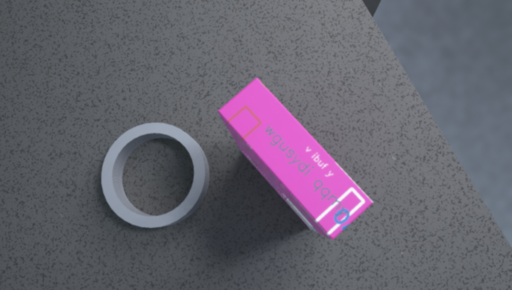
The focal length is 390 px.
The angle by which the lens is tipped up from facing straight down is 10°.
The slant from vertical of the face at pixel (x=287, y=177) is 90°.
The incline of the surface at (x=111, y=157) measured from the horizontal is 0°.
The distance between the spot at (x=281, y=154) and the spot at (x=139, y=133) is 19.1 cm.
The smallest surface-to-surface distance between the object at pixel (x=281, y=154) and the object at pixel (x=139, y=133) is 3.4 cm.
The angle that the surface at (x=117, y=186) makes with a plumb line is 0°.
